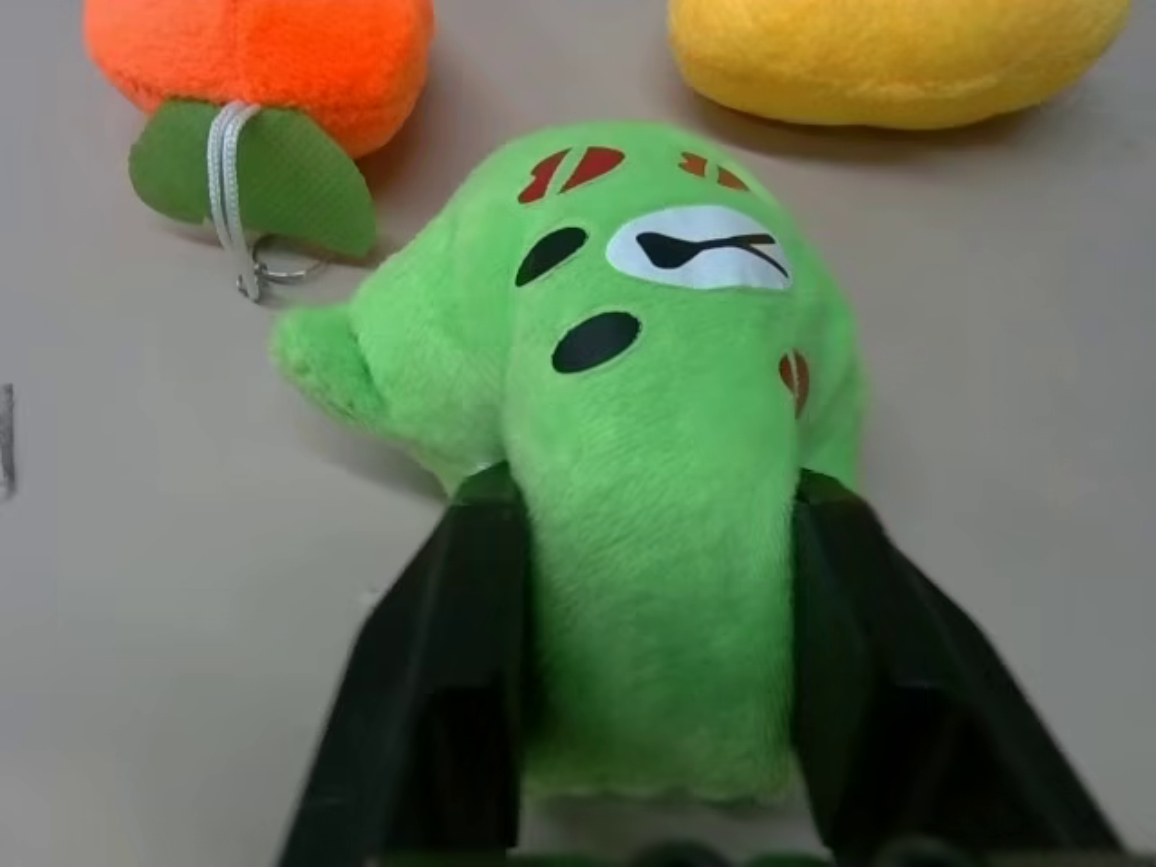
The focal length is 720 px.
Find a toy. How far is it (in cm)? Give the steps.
Position in the image: (932, 64)
Edges: (678, 65), (1090, 65)
Size in pixels = 1090 − 678 = 412 px
True size ≈ 9.3 cm
Depth = focal length × true size / size in pixels = 720 × 9.3 / 412 = 16.3 cm
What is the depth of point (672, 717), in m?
0.076
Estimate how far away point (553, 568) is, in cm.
7.6
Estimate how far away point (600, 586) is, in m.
0.074
